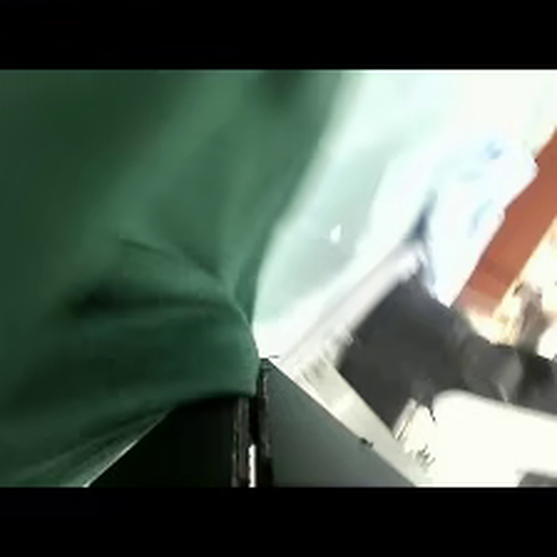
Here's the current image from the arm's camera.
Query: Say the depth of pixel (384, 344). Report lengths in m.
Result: 0.460 m
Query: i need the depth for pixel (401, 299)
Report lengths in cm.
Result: 47.3 cm
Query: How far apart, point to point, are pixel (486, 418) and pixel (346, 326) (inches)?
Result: 5.0 in
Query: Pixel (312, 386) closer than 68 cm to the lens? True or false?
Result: true
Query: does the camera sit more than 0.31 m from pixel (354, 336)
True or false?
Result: true
